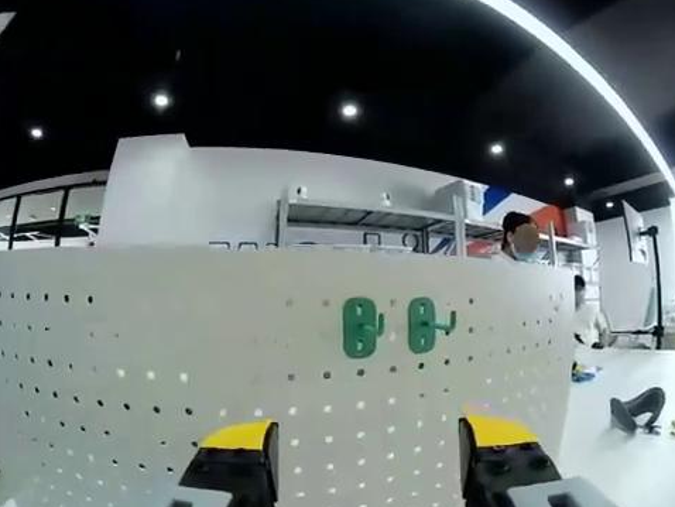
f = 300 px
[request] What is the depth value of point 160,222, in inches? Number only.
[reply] 86.8
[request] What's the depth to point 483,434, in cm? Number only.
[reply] 7.4
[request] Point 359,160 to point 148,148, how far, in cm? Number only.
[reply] 210.9
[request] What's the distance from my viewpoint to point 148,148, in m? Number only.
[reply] 2.248
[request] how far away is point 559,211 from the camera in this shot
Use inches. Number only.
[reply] 156.2
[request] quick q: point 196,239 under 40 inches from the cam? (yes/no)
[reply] no
